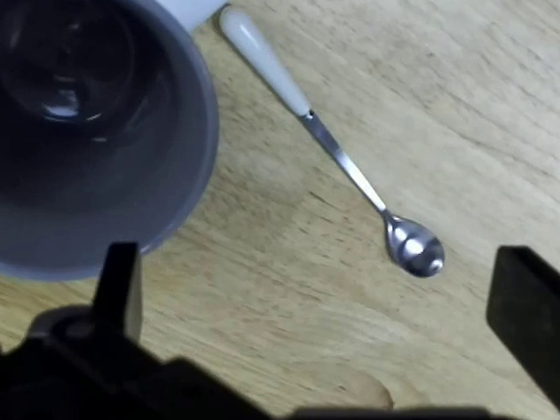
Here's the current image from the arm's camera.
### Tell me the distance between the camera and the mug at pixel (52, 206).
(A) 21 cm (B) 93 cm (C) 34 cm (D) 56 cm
(A) 21 cm

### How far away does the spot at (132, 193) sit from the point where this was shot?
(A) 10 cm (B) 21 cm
(B) 21 cm

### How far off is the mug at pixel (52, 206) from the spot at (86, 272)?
4 cm

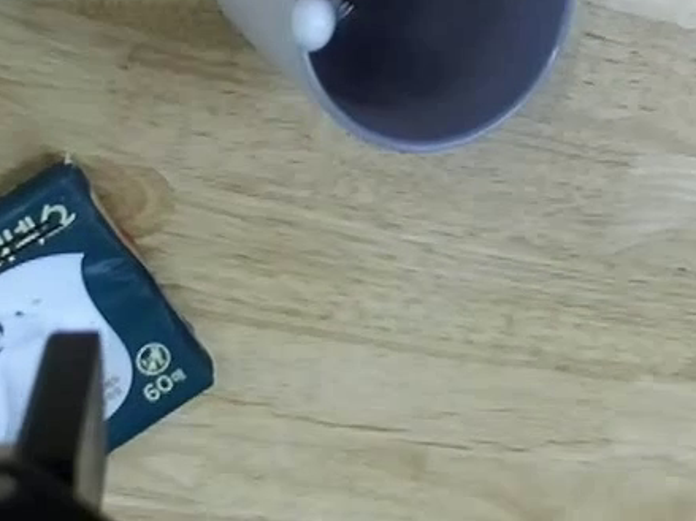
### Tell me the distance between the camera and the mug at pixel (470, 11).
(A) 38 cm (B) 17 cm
(A) 38 cm

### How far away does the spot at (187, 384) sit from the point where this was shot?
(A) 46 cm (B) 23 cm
(A) 46 cm

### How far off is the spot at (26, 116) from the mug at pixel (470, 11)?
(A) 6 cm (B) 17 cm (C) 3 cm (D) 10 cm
(B) 17 cm

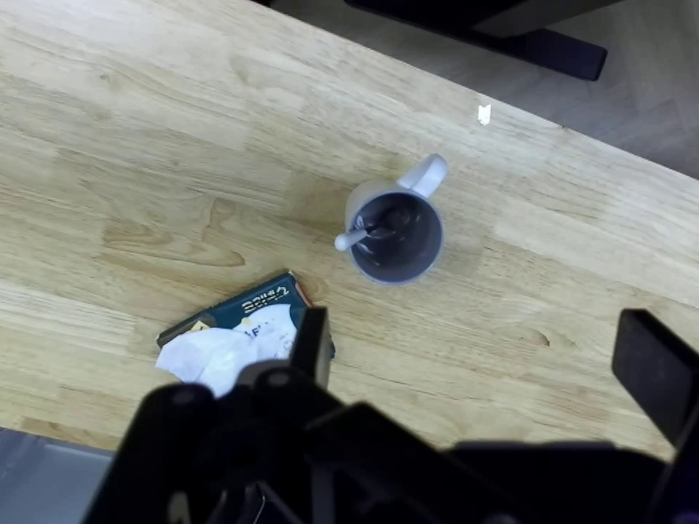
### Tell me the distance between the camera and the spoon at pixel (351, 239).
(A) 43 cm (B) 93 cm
(A) 43 cm

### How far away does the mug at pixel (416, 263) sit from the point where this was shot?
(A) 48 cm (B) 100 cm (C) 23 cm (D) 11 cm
(A) 48 cm

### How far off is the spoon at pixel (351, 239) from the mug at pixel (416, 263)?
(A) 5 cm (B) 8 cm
(B) 8 cm

